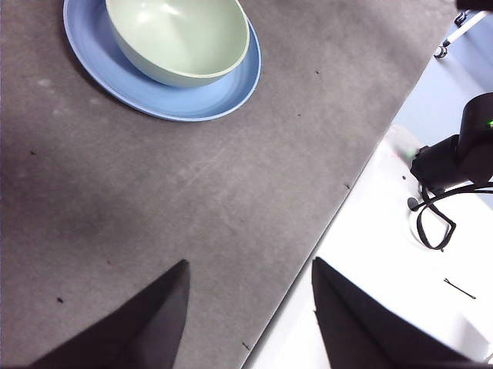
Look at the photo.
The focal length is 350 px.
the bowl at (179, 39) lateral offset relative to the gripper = Left 3.2 inches.
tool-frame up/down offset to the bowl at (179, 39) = Up 3.4 inches.
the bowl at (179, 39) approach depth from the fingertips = 12.5 inches.
